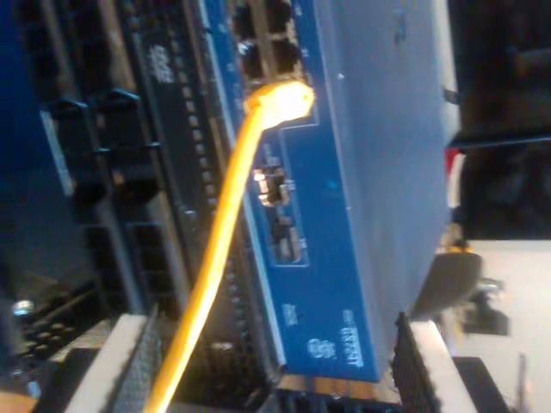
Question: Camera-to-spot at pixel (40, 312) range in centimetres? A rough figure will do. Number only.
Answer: 37

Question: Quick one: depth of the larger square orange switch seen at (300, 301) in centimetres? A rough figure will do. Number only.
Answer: No larger square orange switch visible.

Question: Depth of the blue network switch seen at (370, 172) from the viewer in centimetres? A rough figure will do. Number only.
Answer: 23

